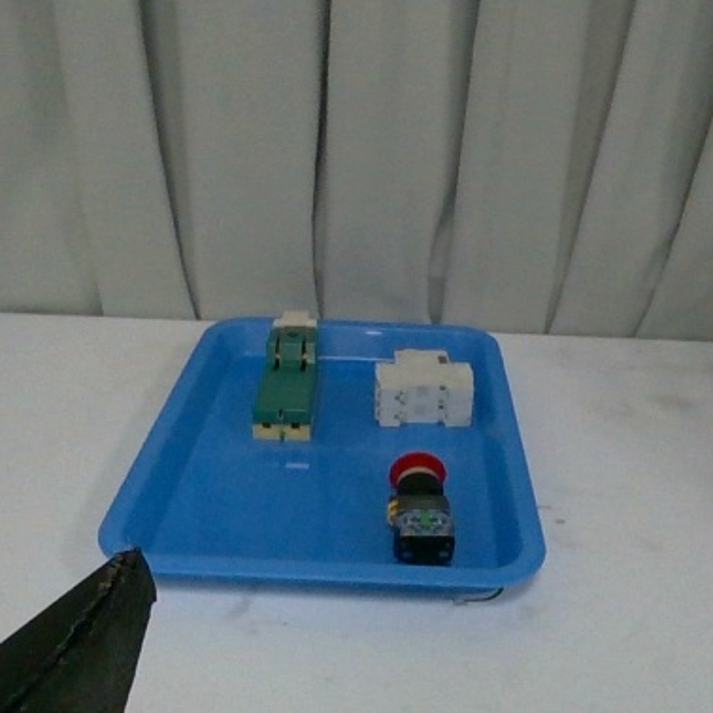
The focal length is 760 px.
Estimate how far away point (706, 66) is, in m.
0.603
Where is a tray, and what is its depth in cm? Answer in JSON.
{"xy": [221, 504], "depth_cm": 51.2}
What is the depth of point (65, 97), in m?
0.628
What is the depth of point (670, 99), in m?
0.611
